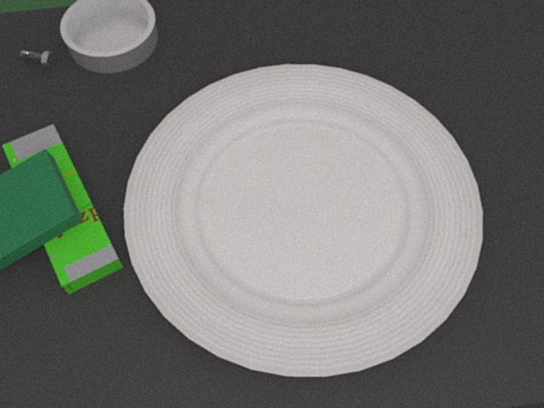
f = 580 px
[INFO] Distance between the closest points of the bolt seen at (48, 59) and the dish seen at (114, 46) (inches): 0.4
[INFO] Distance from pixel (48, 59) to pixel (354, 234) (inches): 9.8
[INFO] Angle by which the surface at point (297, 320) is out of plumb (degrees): 70
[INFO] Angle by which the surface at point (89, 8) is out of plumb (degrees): 3
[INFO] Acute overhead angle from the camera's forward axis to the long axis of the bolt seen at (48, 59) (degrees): 76
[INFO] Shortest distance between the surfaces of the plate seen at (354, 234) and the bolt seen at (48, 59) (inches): 4.1
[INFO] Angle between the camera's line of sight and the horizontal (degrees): 60
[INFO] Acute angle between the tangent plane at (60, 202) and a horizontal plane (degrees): 11
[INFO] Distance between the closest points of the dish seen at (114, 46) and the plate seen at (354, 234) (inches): 2.3
